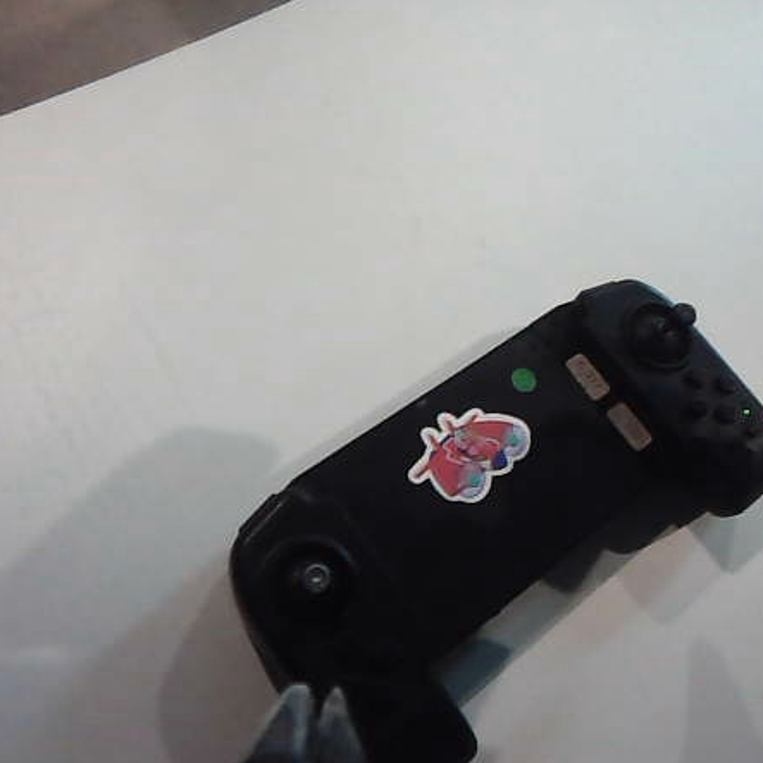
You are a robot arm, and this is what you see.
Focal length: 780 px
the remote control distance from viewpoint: 27.3 cm
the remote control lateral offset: right 1.6 cm
